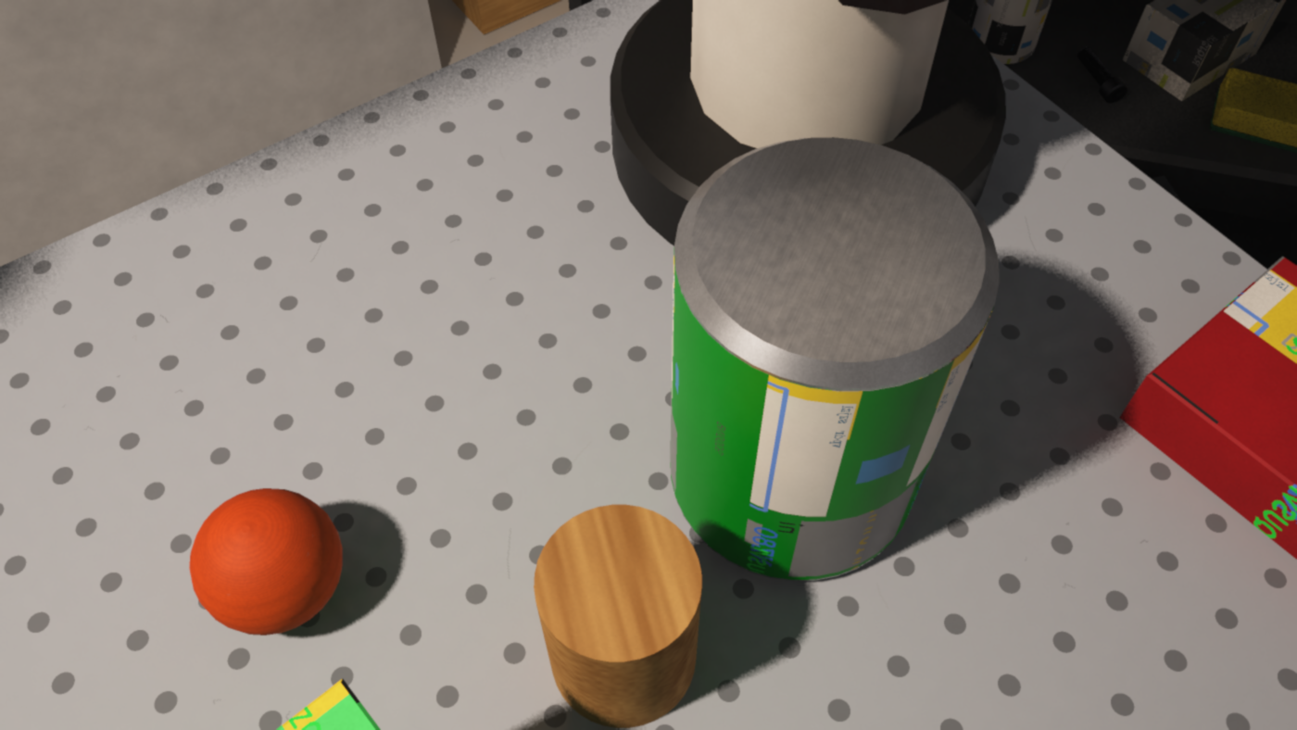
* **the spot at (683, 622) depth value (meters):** 0.27
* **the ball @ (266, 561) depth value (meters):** 0.29
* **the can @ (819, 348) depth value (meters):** 0.24
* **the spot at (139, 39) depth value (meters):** 1.32
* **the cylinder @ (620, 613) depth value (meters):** 0.27
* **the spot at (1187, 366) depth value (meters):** 0.34
